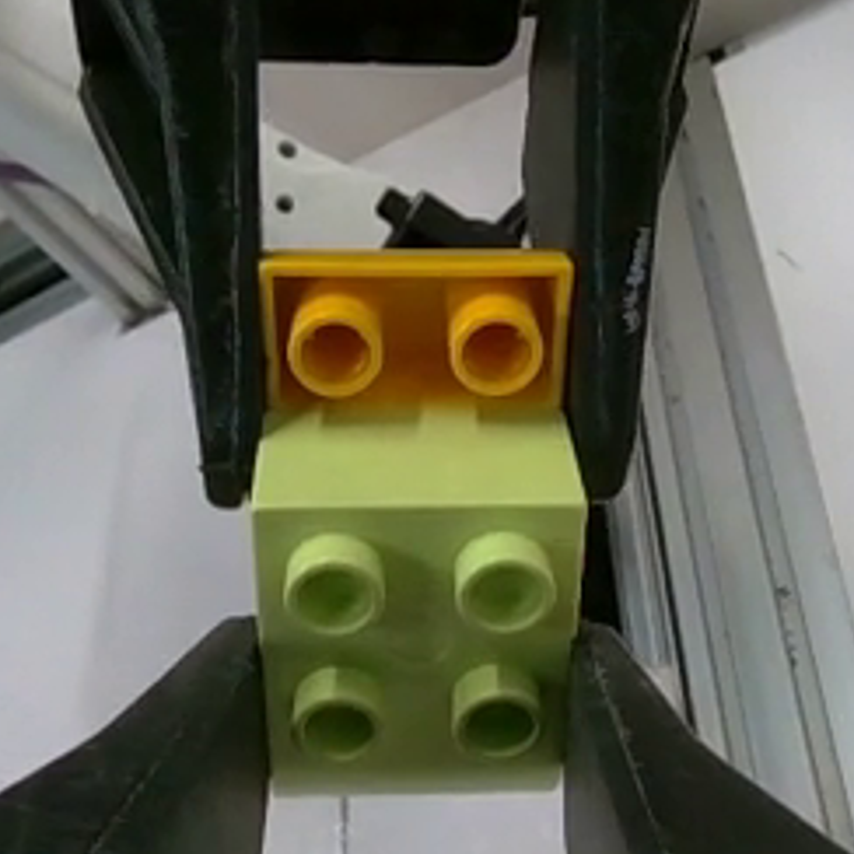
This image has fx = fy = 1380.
The real-world width of the green brick located at 421,530 is close to 31 mm.
The camera depth at the green brick located at 421,530 is 129 mm.
